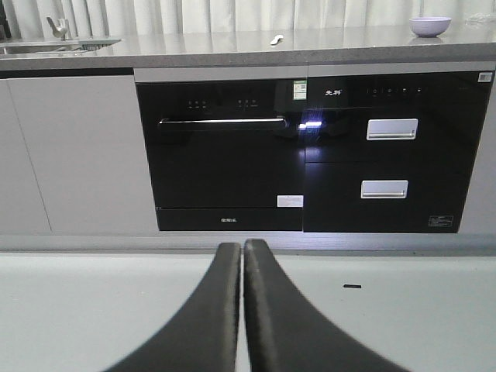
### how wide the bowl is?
6 centimetres

